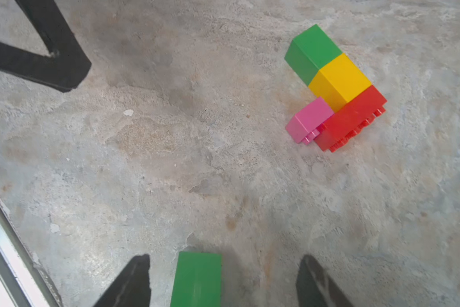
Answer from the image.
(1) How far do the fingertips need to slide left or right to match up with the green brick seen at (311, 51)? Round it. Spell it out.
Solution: Right by nine centimetres.
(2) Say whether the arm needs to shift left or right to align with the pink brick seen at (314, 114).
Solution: Right.
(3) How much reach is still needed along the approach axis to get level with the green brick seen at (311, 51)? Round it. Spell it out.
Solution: Nineteen centimetres.
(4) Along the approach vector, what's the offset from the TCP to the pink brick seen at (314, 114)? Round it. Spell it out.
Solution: Fifteen centimetres.
